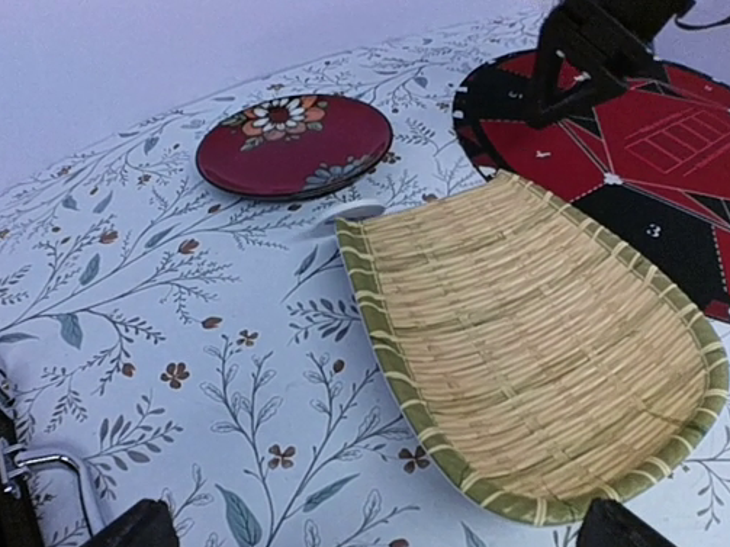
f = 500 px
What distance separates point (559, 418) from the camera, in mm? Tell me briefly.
Approximately 216 mm.

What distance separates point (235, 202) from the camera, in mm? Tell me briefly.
Approximately 357 mm.

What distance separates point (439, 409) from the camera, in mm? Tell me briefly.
Approximately 210 mm.

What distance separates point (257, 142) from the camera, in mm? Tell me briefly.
Approximately 405 mm.

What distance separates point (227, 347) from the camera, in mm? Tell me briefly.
Approximately 266 mm.

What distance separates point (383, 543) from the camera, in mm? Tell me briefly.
Approximately 189 mm.

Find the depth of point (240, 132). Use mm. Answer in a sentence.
It's roughly 413 mm from the lens.

